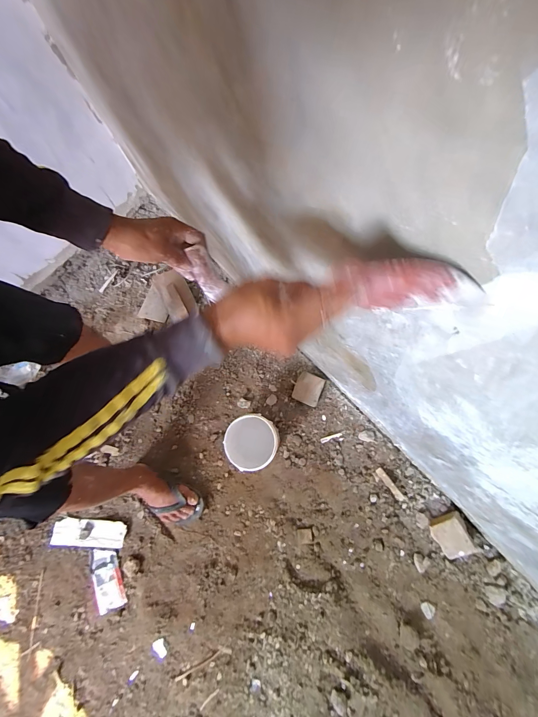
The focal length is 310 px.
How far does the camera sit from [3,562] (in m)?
1.021

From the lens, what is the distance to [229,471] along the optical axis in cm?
103.8

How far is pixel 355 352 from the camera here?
63.5 centimetres

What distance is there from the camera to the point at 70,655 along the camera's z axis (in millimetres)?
955

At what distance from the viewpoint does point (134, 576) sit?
3.247ft

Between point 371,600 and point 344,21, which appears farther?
point 371,600

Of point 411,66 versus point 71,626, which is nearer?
point 411,66

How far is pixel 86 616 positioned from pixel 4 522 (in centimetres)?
40.4

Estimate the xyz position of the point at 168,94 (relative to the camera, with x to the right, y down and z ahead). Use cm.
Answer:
(-14.9, -39.2, 43.7)

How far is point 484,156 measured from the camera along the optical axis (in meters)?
0.185

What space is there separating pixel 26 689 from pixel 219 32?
1.564 meters

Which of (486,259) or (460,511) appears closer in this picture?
(486,259)

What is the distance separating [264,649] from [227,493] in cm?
41.1

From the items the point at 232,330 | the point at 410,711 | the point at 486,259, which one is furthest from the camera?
the point at 410,711

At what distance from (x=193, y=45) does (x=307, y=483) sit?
103.2cm

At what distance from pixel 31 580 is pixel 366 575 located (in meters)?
1.023

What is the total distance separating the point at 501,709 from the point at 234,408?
1.038 m

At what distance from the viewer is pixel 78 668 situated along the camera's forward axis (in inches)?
37.33

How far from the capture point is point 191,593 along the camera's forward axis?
96.8 cm

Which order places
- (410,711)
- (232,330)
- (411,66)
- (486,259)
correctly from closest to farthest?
(411,66) < (486,259) < (232,330) < (410,711)

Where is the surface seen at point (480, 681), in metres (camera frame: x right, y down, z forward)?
(0.552, 0.838, 0.873)

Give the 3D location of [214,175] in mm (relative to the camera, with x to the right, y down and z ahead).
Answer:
(-96, -327, 532)

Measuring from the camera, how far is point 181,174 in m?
0.677
